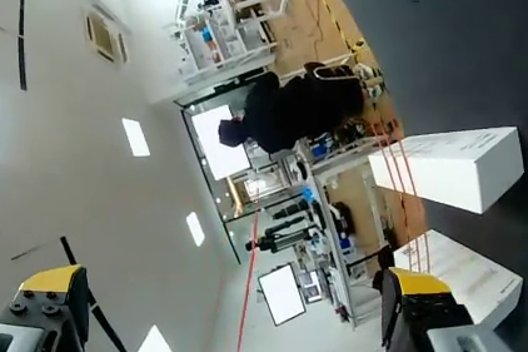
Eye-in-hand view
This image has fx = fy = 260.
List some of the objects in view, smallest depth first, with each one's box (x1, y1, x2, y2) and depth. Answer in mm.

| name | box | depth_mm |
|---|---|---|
| white workbench | [297, 138, 387, 328] | 1988 |
| computer monitor | [191, 105, 250, 180] | 2336 |
| computer monitor | [259, 264, 305, 326] | 2356 |

